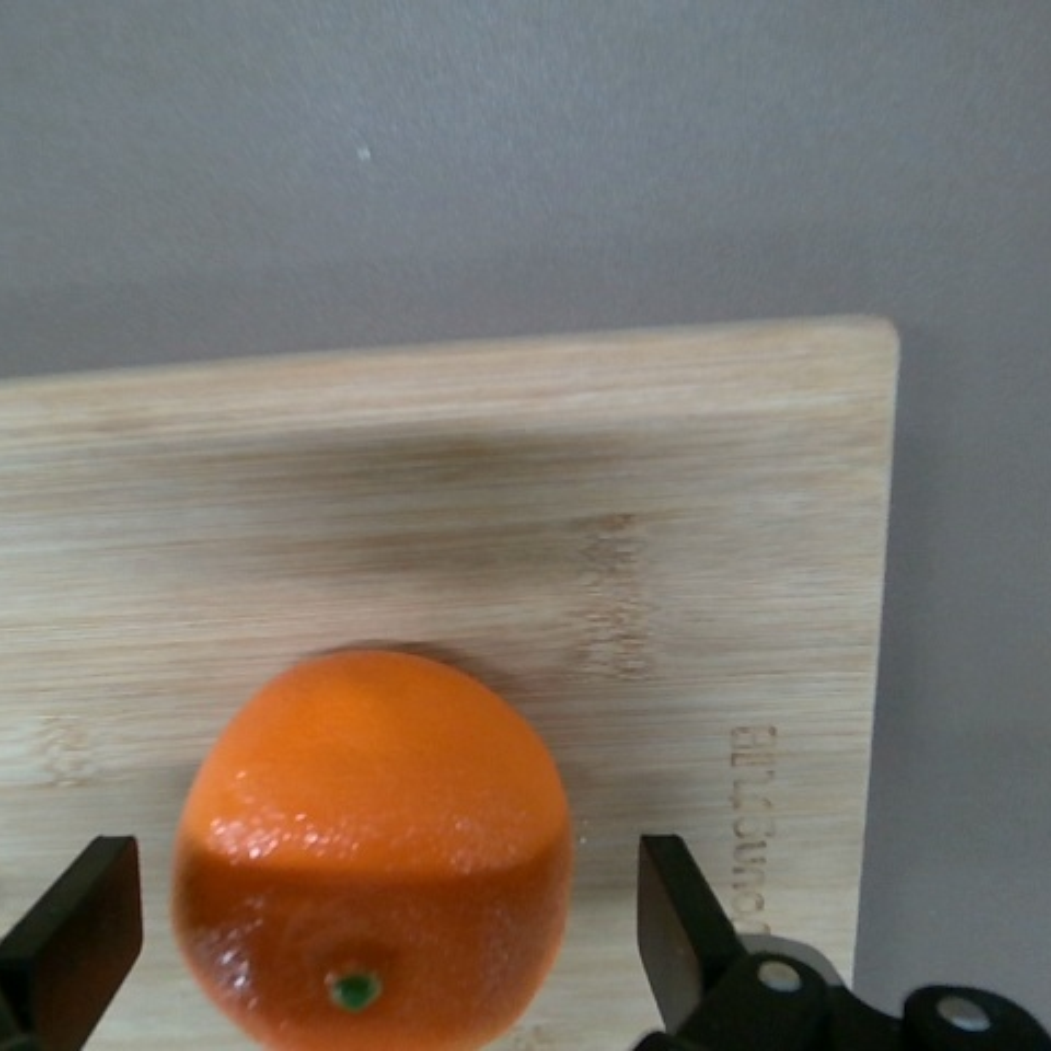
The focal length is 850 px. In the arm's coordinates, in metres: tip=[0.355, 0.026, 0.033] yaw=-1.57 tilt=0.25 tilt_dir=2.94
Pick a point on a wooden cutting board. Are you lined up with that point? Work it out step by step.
Wooden cutting board: at (395, 570)
Going straight down, the gripper lands at: (391, 855)
Error right in the picture ~ 0.000 m
Error up in the picture ~ 0.049 m
Picture right, in the arm's axes = (cos(yaw), sin(yaw)) = (cos(-1.57), sin(-1.57)) = (0.001, -1.000)
Picture up, in the arm's axes = (-sin(yaw), cos(yaw)) = (1.000, 0.001)
Move = error right * picture right + error up * picture up = 0.000 * (0.001, -1.000) + 0.049 * (1.000, 0.001) = (0.049, 0.000) m
Target = tip + move = (0.355, 0.026) + (0.049, 0.000) = (0.404, 0.026) m
Distance to move = sqrt(0.049**2 + 0.000**2) = 0.049 m
Lined up (within 0.02 m)? 0.049 >= 0.02, so no
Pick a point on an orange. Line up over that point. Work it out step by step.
Orange: at (373, 844)
Going straight down, the gripper lands at: (391, 855)
Error right in the picture ~ 0.001 m
Error up in the picture ~ 0.023 m
Picture right, in the arm's axes = (cos(yaw), sin(yaw)) = (cos(-1.57), sin(-1.57)) = (0.001, -1.000)
Picture up, in the arm's axes = (-sin(yaw), cos(yaw)) = (1.000, 0.001)
Move = error right * picture right + error up * picture up = 0.001 * (0.001, -1.000) + 0.023 * (1.000, 0.001) = (0.023, -0.001) m
Target = tip + move = (0.355, 0.026) + (0.023, -0.001) = (0.378, 0.025) m
Distance to move = sqrt(0.023**2 + (-0.001)**2) = 0.023 m
Lined up before the move (within 0.02 m)? 0.023 >= 0.02, so no
